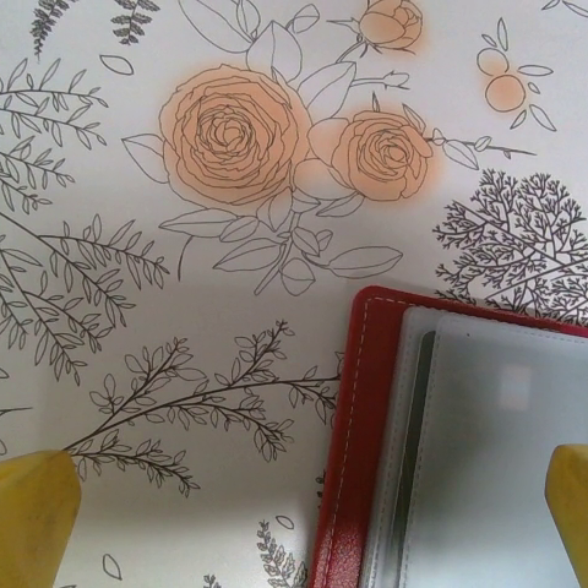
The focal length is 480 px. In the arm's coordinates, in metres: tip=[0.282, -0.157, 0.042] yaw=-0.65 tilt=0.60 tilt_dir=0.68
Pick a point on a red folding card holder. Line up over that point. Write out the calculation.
Red folding card holder: pixel (342, 466)
Going straight down, the gripper lands at: (295, 443)
Offset right in the image ≈ 0.012 m
Offset up in the image ≈ -0.006 m
Image right, in the arm's axes = (cos(yaw), sin(yaw)) = (cos(-0.65), sin(-0.65)) = (0.796, -0.605)
Image up, in the arm's axes = (-sin(yaw), cos(yaw)) = (0.605, 0.796)
Move = offset right * image right + offset up * image up = 0.012 * (0.796, -0.605) + (-0.006) * (0.605, 0.796) = (0.006, -0.012) m
Goal = tip + move = (0.282, -0.157) + (0.006, -0.012) = (0.288, -0.169) m
Distance to move = sqrt(0.006^2 + (-0.012)^2) = 0.013 m
Lined up already (within 0.02 m)? 0.013 < 0.02, so yes
